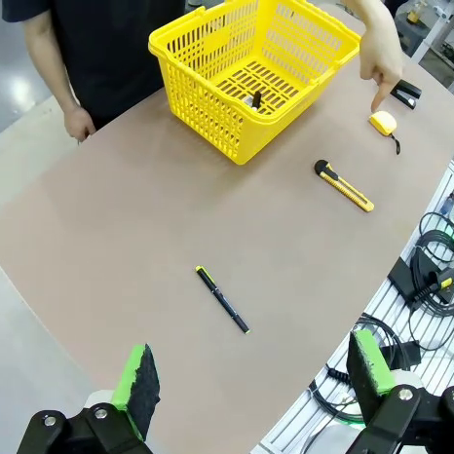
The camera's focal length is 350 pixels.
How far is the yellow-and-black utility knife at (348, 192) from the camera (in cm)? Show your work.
True span ≈ 14.1 cm
Endpoints: (317, 163), (369, 211)
Span in pixels = √((369 − 317)² + (211 − 163)²) = 71 px
Distance = focal length × true span ÷ span in pixels = 350 × 14.1 ÷ 71 = 69.5 cm
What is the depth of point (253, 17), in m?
0.66
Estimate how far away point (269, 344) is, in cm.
54.5
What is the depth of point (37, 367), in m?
1.22
